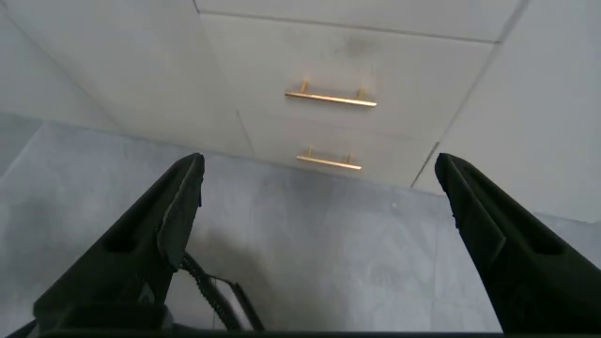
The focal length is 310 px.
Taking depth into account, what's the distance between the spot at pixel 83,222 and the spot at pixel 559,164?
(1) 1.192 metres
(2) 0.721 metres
(1) 1.192 metres
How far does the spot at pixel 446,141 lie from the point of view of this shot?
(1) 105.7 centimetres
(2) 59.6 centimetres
(2) 59.6 centimetres
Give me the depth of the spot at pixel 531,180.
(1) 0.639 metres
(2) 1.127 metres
(1) 0.639 metres
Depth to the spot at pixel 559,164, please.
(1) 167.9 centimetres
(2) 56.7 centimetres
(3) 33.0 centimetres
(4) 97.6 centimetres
(2) 56.7 centimetres
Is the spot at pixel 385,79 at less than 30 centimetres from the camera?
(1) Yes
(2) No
(2) No
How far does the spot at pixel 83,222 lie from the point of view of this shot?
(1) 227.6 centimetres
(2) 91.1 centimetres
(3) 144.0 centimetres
(2) 91.1 centimetres
